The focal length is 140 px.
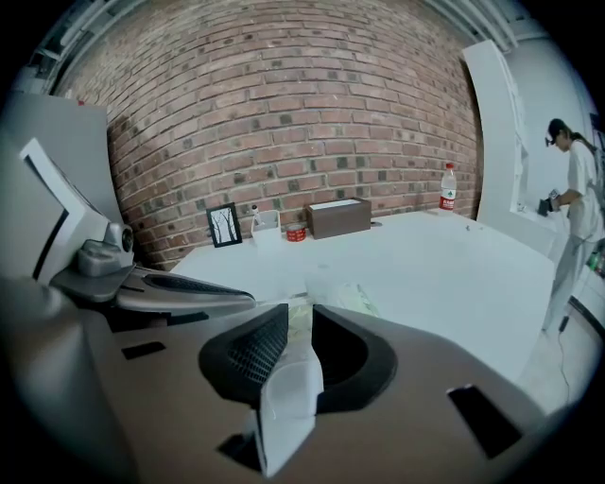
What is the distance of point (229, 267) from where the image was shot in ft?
1.18

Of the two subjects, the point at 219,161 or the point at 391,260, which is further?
the point at 219,161

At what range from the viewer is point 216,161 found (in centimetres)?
41.8

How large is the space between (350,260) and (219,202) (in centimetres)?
47.7

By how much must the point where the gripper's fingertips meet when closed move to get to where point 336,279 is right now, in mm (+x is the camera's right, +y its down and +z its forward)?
(75, 28, 164)

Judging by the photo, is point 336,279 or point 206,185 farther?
point 206,185

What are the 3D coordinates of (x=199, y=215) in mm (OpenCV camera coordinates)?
(-390, -89, 480)

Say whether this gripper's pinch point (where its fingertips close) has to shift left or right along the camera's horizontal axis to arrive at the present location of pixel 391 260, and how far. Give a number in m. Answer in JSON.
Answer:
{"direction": "right", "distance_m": 0.213}

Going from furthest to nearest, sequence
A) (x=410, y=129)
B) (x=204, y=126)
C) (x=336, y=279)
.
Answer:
(x=410, y=129) > (x=204, y=126) > (x=336, y=279)

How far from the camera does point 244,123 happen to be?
1.257ft

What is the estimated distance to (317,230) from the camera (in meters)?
0.43

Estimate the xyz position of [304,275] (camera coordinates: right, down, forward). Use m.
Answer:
(0.008, 0.079, 0.296)

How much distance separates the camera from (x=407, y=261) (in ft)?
0.91

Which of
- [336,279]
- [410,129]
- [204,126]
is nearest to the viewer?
[336,279]

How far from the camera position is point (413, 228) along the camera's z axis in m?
0.42

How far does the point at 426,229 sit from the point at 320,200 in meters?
0.39

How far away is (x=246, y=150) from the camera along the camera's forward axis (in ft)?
1.38

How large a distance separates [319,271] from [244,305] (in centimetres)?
21.3

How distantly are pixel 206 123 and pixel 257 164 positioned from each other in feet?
0.80

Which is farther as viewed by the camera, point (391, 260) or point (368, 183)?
point (368, 183)

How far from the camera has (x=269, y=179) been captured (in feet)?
1.55

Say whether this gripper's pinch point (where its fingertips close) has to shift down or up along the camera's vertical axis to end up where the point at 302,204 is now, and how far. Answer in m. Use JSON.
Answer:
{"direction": "up", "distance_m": 0.178}

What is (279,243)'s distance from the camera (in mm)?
440

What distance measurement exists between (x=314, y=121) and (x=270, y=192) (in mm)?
294

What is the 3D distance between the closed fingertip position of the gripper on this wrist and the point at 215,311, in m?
0.06

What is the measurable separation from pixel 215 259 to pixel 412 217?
2.477ft

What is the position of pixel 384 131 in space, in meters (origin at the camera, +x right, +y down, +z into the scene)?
(0.329, -0.423, 0.442)
